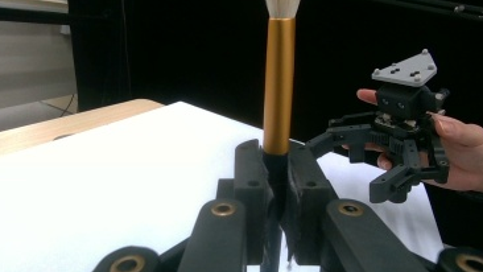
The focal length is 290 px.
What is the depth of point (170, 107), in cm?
58.3
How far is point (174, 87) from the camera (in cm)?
135.4
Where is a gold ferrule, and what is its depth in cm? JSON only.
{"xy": [280, 48], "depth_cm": 8.3}
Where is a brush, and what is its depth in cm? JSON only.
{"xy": [276, 123], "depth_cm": 9.1}
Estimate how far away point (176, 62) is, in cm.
130.3
